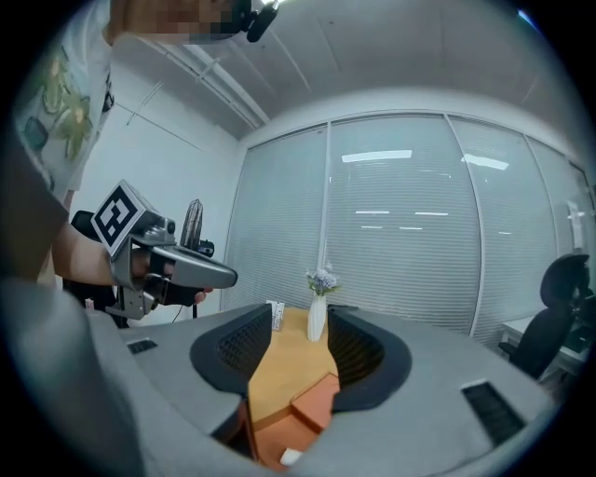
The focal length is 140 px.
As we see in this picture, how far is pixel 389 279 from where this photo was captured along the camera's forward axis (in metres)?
0.787

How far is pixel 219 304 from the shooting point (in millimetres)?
1497

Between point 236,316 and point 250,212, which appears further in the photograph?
point 250,212

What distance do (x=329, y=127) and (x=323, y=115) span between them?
0.238 m

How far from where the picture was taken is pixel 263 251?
4.192 feet

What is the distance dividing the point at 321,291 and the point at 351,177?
87.9 cm

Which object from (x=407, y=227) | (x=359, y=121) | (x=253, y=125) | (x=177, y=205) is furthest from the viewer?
(x=253, y=125)

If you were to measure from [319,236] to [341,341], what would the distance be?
97.5 cm

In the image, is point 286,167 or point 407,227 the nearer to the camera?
point 407,227

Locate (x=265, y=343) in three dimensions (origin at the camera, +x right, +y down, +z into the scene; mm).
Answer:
(-26, 85, 94)

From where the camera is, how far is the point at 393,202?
84.5 cm

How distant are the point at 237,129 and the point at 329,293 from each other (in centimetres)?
262.2

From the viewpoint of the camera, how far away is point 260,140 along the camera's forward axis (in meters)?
1.614

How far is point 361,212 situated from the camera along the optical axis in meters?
0.935

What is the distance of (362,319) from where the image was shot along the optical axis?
76mm

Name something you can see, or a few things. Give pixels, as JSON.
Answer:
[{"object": "box", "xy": [311, 410]}]

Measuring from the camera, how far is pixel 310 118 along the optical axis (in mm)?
1304

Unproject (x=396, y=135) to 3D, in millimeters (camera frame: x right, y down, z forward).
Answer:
(814, -842, 881)
